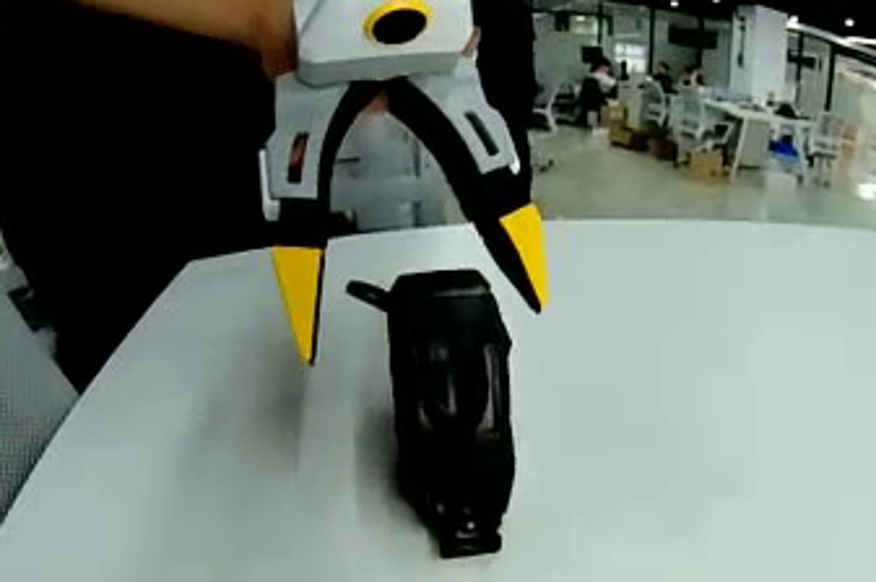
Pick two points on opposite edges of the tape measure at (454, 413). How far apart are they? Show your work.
Actual size ≈ 11.2 cm
Opposite edges: (417, 275), (492, 550)
Size in the image = sqrt((492 - 417)^2 + (550 - 275)^2) = 285 px
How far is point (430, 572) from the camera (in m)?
0.191
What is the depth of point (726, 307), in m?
0.395
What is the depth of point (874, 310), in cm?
40.3
